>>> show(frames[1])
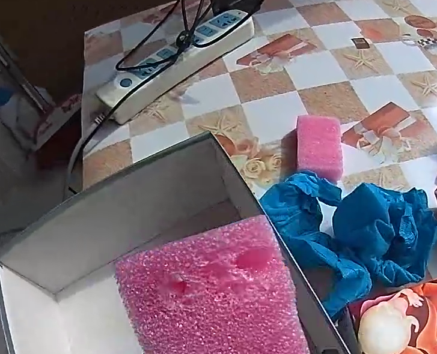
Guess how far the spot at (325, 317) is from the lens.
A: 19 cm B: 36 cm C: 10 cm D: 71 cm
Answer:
A: 19 cm
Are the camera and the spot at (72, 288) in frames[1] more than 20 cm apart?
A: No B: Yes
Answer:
B: Yes
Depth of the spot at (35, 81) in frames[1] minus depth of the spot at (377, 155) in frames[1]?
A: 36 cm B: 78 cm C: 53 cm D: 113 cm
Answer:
B: 78 cm
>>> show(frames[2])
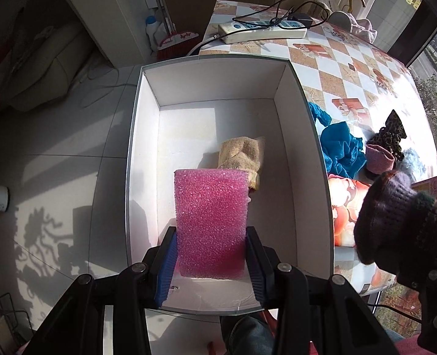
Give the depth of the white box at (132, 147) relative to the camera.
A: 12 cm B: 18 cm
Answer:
B: 18 cm
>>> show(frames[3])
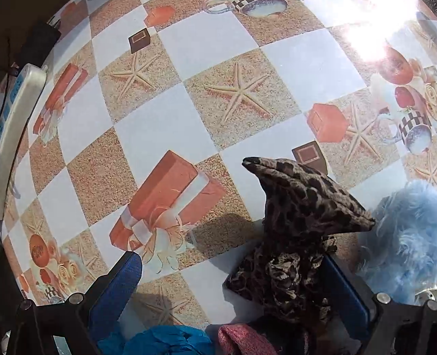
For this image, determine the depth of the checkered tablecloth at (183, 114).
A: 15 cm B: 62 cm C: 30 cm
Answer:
A: 15 cm
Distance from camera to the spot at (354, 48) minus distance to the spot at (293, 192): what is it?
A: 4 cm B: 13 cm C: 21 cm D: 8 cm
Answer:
A: 4 cm
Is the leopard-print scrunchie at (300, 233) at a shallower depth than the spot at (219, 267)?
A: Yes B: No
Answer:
A: Yes
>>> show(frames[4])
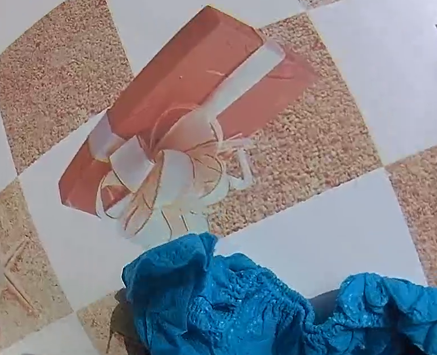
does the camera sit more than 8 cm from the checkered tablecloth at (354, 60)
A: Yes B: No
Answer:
A: Yes
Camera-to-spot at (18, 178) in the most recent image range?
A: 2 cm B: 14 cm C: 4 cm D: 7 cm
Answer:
B: 14 cm
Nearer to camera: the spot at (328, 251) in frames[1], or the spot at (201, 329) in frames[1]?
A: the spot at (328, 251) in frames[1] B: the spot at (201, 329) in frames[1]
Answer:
B: the spot at (201, 329) in frames[1]
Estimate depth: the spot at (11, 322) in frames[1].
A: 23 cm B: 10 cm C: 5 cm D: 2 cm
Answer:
A: 23 cm
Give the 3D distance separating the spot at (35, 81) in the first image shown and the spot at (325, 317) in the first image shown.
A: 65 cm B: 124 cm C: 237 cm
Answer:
B: 124 cm
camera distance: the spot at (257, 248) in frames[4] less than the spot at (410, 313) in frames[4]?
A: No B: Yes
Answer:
A: No
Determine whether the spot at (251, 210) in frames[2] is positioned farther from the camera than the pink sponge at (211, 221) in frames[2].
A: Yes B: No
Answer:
A: Yes
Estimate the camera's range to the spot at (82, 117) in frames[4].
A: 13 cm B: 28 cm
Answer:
A: 13 cm
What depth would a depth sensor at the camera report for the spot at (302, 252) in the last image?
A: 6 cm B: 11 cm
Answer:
B: 11 cm
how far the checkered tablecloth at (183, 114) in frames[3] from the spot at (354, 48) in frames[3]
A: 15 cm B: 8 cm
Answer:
A: 15 cm
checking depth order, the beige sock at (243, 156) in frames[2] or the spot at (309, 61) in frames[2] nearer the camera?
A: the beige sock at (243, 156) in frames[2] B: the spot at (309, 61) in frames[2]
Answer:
A: the beige sock at (243, 156) in frames[2]
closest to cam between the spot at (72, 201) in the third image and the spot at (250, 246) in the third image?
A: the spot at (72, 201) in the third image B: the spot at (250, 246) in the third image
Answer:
B: the spot at (250, 246) in the third image
